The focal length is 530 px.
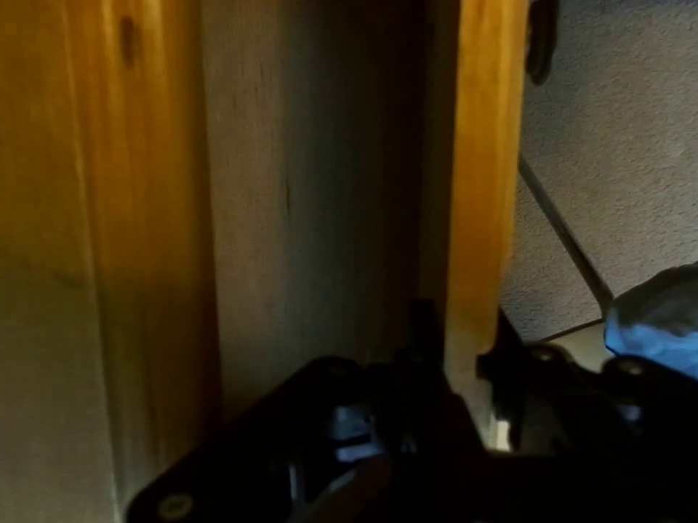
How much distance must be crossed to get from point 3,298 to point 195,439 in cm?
4.7

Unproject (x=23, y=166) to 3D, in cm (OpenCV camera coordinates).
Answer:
(-5.5, -1.6, 9.2)

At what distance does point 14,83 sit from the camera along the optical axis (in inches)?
3.53

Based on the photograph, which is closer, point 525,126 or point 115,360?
point 115,360

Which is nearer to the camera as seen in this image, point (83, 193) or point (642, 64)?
point (83, 193)

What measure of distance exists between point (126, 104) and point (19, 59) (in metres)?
0.017

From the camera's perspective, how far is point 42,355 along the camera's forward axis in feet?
0.321

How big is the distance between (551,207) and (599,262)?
251mm

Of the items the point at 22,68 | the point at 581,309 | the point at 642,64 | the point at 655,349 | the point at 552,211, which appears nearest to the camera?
the point at 22,68

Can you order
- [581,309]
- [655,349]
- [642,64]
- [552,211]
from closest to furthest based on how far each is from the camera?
[655,349] < [552,211] < [642,64] < [581,309]

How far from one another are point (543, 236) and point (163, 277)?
0.815 meters

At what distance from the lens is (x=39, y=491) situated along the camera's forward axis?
0.338ft

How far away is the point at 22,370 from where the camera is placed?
3.88 inches

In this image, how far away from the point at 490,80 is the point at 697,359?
31.3 centimetres

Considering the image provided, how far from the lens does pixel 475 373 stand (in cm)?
13.2

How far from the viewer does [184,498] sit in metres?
0.084

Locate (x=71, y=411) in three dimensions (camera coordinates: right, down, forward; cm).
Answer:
(-5.1, 2.8, 9.9)

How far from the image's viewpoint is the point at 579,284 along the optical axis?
85.5 cm

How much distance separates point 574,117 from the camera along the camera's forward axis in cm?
80.0

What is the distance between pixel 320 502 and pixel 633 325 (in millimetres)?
331

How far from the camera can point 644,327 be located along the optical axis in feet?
1.175

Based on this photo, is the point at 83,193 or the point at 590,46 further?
the point at 590,46

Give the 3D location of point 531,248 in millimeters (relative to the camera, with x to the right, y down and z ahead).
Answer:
(291, -21, 846)
